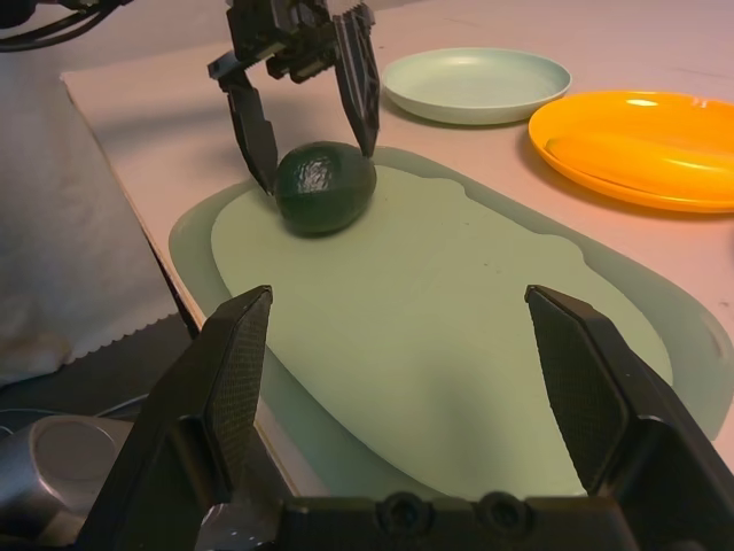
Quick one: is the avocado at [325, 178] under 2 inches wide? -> nope
